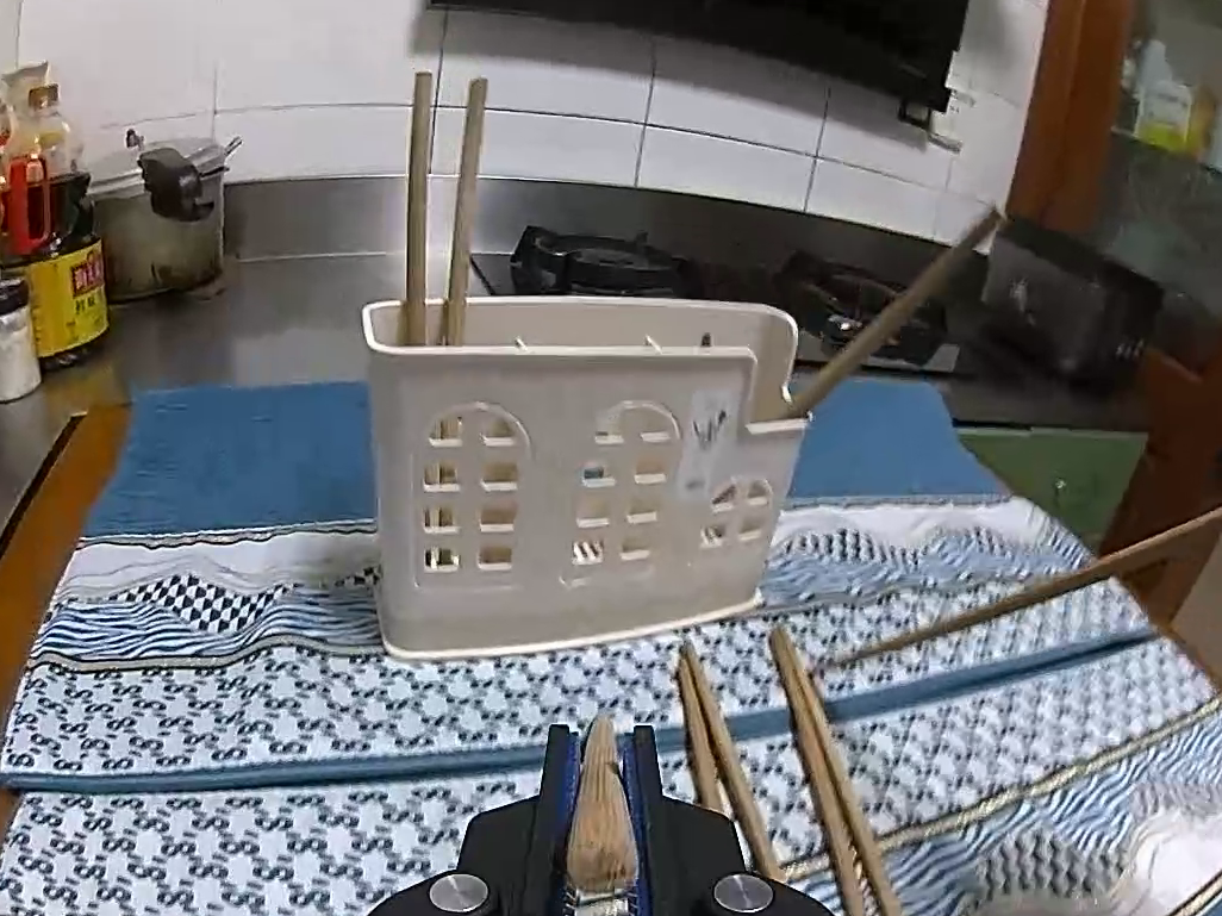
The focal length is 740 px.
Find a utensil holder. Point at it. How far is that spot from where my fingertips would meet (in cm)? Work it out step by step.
Where the fingertips would meet: pixel (602, 754), depth ≈ 13.1 cm
Utensil holder: pixel (578, 472), depth ≈ 28.4 cm
Ahead = object depth − fingertip depth = 28.4 − 13.1 = 15.3 cm
Right of the fingertips ≈ -1.0 cm
Down from the fingertips ≈ -7.0 cm
Distance = √(ahead² + right² + down²) = √(15.3² + (-1.0)² + (-7.0)²) = 16.9 cm
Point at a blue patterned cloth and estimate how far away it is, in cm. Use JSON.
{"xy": [238, 721], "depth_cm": 26.8}
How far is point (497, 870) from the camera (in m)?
0.081
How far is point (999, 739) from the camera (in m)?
0.326
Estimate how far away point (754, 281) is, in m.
1.113
